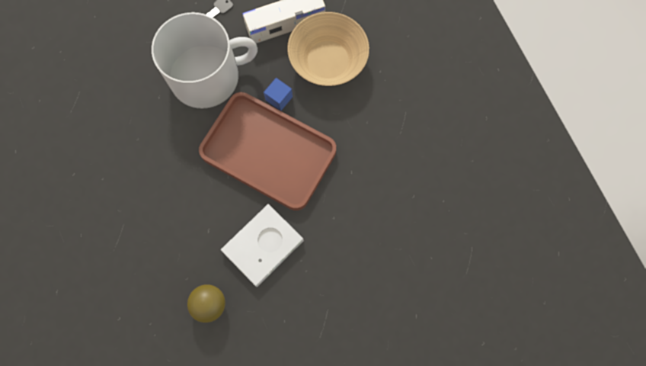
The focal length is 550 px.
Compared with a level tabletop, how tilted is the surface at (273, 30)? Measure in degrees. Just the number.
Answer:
90
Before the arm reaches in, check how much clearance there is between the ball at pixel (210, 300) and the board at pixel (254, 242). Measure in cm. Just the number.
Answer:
3.0
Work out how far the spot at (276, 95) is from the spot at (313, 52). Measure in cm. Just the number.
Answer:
8.4
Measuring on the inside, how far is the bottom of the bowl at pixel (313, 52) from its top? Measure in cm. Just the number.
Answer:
2.9
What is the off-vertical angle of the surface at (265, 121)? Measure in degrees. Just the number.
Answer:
90
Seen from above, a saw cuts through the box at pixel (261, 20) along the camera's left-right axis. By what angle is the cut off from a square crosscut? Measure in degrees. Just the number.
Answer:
68
